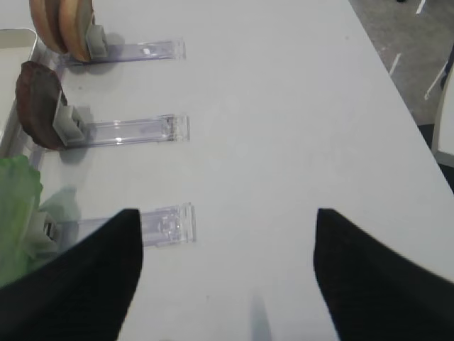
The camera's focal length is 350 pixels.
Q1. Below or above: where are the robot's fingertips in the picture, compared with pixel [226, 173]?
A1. below

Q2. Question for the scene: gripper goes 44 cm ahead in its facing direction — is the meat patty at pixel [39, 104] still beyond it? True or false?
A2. false

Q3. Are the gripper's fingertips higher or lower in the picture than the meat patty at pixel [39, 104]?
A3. lower

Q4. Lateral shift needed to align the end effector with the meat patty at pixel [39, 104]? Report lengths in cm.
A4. left by 18 cm

